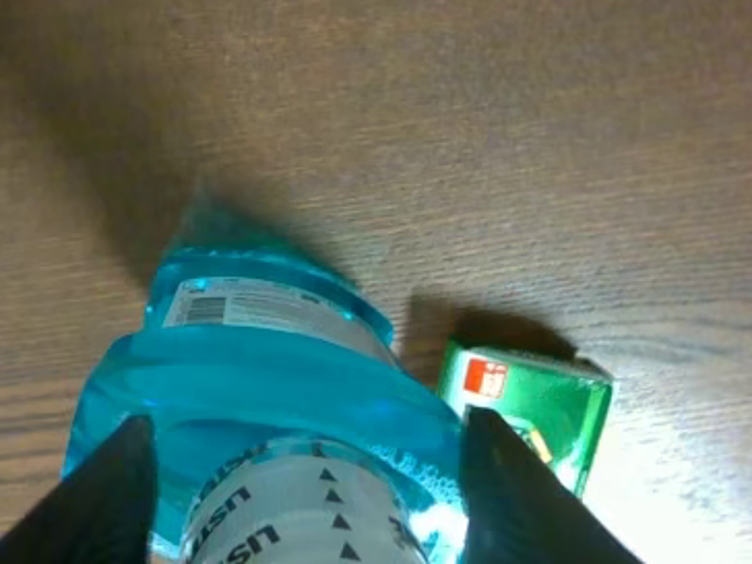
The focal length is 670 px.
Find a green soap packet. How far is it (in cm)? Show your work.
Location: (548, 395)
Endpoints: (467, 347), (598, 439)
Span in the image = √((598 − 467)² + (439 − 347)²) = 160 px
Real span ≈ 5.3 cm
Distance = focal length × real span / span in the image = 670 × 5.3 / 160 = 22.2 cm
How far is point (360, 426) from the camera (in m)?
0.11
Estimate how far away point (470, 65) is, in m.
0.23
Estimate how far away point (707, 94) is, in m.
0.24
